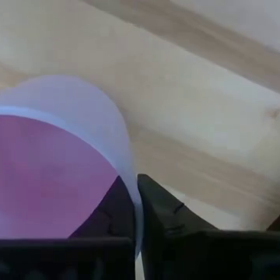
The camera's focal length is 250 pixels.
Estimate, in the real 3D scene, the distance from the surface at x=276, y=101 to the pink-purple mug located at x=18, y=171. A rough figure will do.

I'd say 0.16 m.

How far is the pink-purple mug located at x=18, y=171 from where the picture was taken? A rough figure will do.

That's 0.14 m.

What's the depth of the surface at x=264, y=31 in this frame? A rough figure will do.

It's roughly 0.15 m from the lens.

